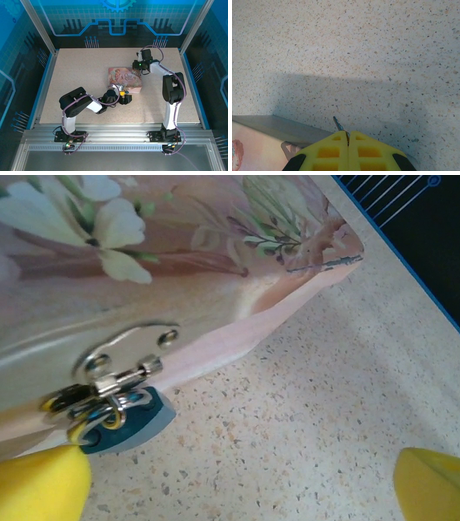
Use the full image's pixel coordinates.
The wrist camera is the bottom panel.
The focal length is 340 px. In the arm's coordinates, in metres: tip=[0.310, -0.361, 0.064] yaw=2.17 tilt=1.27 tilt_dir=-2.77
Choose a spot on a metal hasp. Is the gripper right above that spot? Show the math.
Metal hasp: pixel (122, 360)
Where the gripper would land: (162, 507)
Error right in the picture ≈ -0.042 m
Error up in the picture ≈ 0.006 m
Picture right, in the arm's axes = (cos(yaw), sin(yaw)) = (cos(2.17), sin(2.17)) = (-0.564, 0.826)
Picture up, in the arm's axes = (-sin(yaw), cos(yaw)) = (-0.826, -0.564)
Move = error right * picture right + error up * picture up = -0.042 * (-0.564, 0.826) + 0.006 * (-0.826, -0.564) = (0.019, -0.038) m
Goal = tip + move = (0.310, -0.361) + (0.019, -0.038) = (0.329, -0.399) m
Distance to move = sqrt(0.019^2 + (-0.038)^2) = 0.042 m
Lined up (within 0.02 m)? 0.042 >= 0.02, so no
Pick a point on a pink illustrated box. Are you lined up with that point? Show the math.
Pink illustrated box: pixel (132, 236)
Where the gripper would land: (162, 507)
Error right in the picture ≈ -0.050 m
Error up in the picture ≈ 0.024 m
Picture right, in the arm's axes = (cos(yaw), sin(yaw)) = (cos(2.17), sin(2.17)) = (-0.564, 0.826)
Picture up, in the arm's axes = (-sin(yaw), cos(yaw)) = (-0.826, -0.564)
Move = error right * picture right + error up * picture up = -0.050 * (-0.564, 0.826) + 0.024 * (-0.826, -0.564) = (0.008, -0.055) m
Goal = tip + move = (0.310, -0.361) + (0.008, -0.055) = (0.318, -0.416) m
Distance to move = sqrt(0.008^2 + (-0.055)^2) = 0.056 m
Lined up (within 0.02 m)? 0.056 >= 0.02, so no
